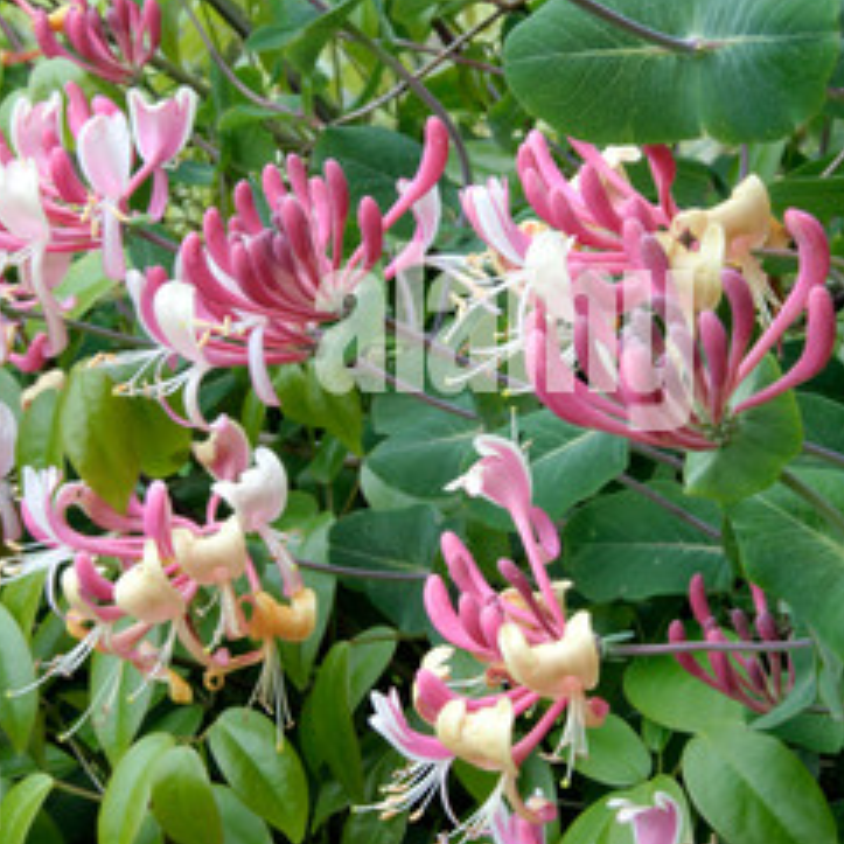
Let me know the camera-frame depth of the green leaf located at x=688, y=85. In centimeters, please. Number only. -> 55.7
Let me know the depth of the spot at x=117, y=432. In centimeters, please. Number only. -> 70.6
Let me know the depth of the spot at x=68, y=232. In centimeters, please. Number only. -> 67.6
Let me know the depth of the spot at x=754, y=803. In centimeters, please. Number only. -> 63.8
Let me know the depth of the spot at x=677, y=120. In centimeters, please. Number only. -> 55.9
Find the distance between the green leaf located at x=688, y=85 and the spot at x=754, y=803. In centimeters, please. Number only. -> 18.4
